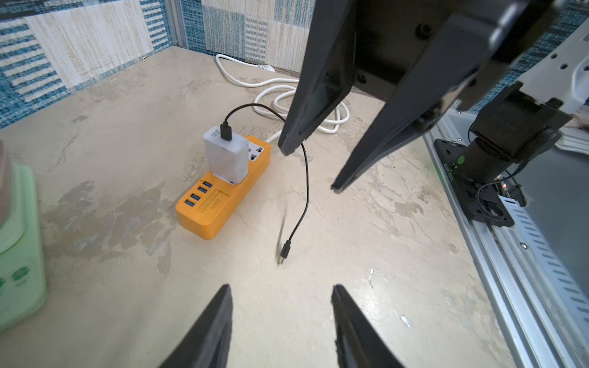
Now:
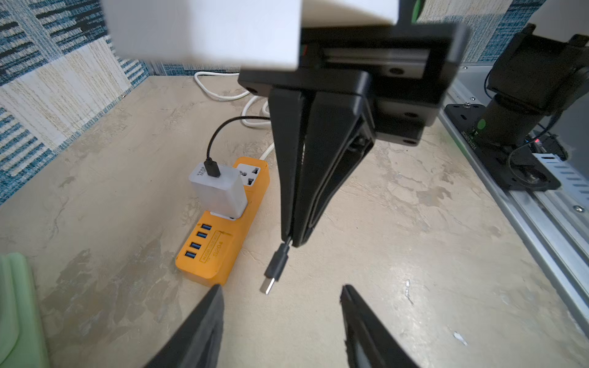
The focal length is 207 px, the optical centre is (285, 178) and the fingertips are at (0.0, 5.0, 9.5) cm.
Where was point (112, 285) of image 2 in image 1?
[111, 216]
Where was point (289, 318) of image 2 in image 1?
[265, 276]
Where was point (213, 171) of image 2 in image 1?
[226, 135]
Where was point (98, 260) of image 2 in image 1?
[100, 192]
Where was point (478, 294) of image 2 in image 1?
[428, 292]
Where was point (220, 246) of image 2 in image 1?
[217, 202]
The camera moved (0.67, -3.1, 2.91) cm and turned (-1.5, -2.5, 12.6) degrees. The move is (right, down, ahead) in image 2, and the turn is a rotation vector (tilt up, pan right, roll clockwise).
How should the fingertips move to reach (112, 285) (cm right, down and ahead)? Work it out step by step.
Match in image 1: (111, 216)
Lens distortion: small, but non-square pixels can throw off triangulation
Estimated depth ≈ 22.4 cm
Right of the camera ≈ -18.7 cm
Down from the camera ≈ 11.0 cm
From the fingertips = (right, down, depth) - fingertips = (-18.7, 11.0, 22.4) - (0.0, 5.0, 9.5) = (-18.7, 6.0, 12.9) cm
Is that point where the fingertips would close? no
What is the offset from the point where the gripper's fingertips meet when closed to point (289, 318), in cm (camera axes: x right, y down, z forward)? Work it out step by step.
Match in image 1: (265, 276)
Lens distortion: small
With the camera's turn undone = (265, 276) rotated by (1.5, 2.5, -12.6) degrees = (295, 270)
Shift in y = 270 - 318 = -48 px
Pixels from centre = 270 - 178 = 92 px
Depth = (focal length × move down - pixels from centre × move ahead) / shift = (207 × (-3.1) - 92 × 2.91) / (-48) = (-641.7 - 267.72) / (-48) = -909.42 / (-48) = 18.9 cm
Right of the camera ≈ 0.4 cm
Down from the camera ≈ 12.0 cm
From the fingertips = (right, down, depth) - fingertips = (0.4, 12.0, 18.9) - (0.0, 5.0, 9.5) = (0.4, 7.0, 9.4) cm
Is that point where the fingertips would close? no
